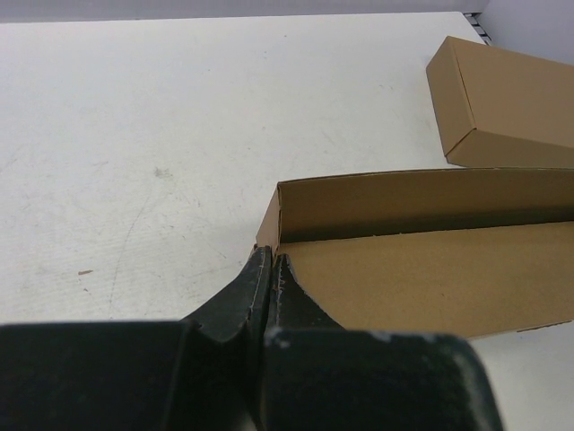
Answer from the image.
Would you say the surface at (289,208) is behind the surface at (45,159), depth-wise, from the camera's view? -> No
What's nearer the camera in this picture, the surface at (204,144) or the surface at (363,35)? Answer in a sentence. -> Between the surface at (204,144) and the surface at (363,35), the one closer to the camera is the surface at (204,144).
I'd like the distance from the camera to the surface at (483,219). Answer in a sentence. -> The distance from the camera to the surface at (483,219) comes out to 21.4 centimeters.
What is the depth value of the surface at (431,209)? Answer in a sentence. -> The camera is separated from the surface at (431,209) by 19.6 centimeters.
Range to the surface at (232,42)? Answer in a sentence. -> The z-distance from the camera to the surface at (232,42) is 50.6 centimeters.
